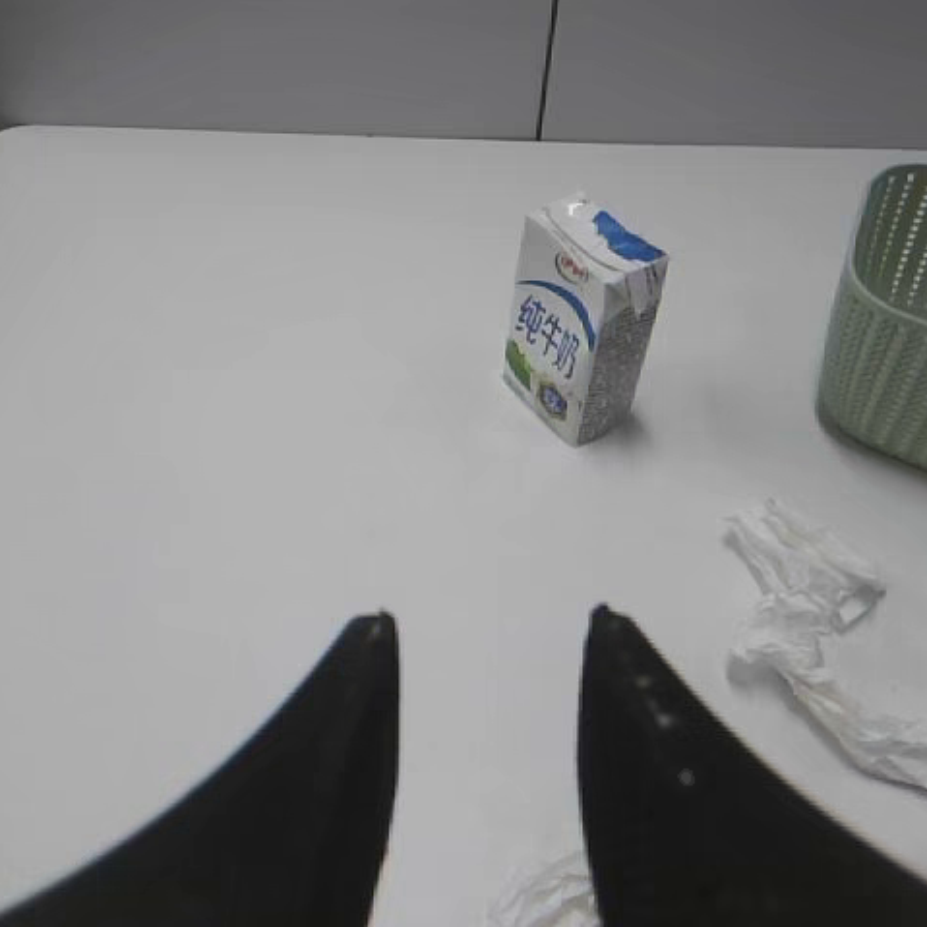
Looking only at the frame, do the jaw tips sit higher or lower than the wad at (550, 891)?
higher
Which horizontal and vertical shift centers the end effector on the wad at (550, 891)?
right: 2.4 centimeters, then down: 19.9 centimeters
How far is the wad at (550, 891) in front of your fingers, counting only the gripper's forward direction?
16.1 centimeters
